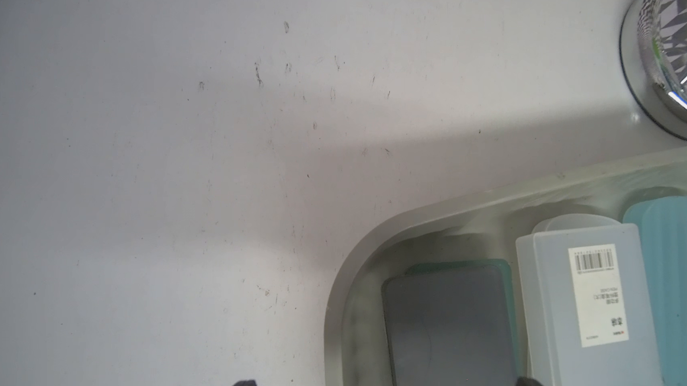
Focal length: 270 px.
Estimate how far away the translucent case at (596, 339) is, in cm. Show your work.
Physical span ≈ 7.9 cm
Opposite edges: (528, 350), (655, 330)
Span in pixels = √((655 − 528)² + (350 − 330)²) = 129 px
Distance from the camera = focal length × physical span ÷ span in pixels = 270 × 7.9 ÷ 129 = 16.5 cm
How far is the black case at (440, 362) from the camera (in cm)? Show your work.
Physical span ≈ 7.3 cm
Opposite edges: (391, 367), (517, 356)
Span in pixels = √((517 − 391)² + (367 − 356)²) = 126 px
Distance from the camera = focal length × physical span ÷ span in pixels = 270 × 7.3 ÷ 126 = 15.6 cm
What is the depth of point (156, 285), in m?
0.19
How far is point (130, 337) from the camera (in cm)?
18.5
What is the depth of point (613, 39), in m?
0.25
